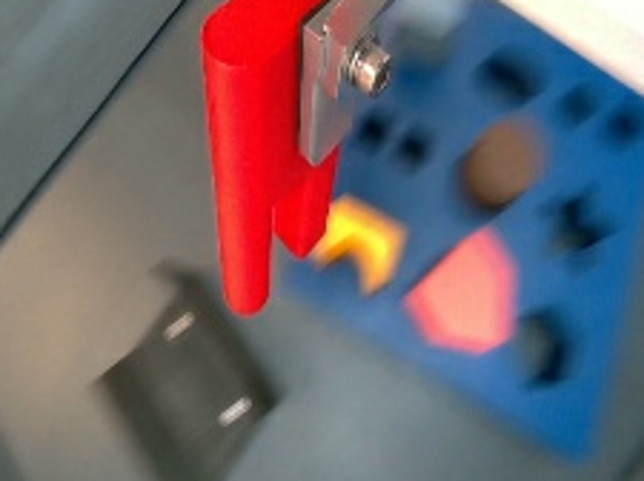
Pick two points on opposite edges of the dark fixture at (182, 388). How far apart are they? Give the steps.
Real size ≈ 11.4 cm
Endpoints: (125, 423), (245, 351)
Apparent size = √((245 − 125)² + (423 − 351)²) = 140 px
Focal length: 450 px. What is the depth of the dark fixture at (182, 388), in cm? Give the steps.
Depth = focal length × real size ÷ apparent size = 450 × 11.4 ÷ 140 = 36.6 cm
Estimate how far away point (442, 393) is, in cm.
36.5
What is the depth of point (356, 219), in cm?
30.2
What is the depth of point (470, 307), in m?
0.280
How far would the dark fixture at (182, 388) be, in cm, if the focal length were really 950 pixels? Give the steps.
Depth = focal length × real size ÷ apparent size = 950 × 11.4 ÷ 140 = 77.4 cm
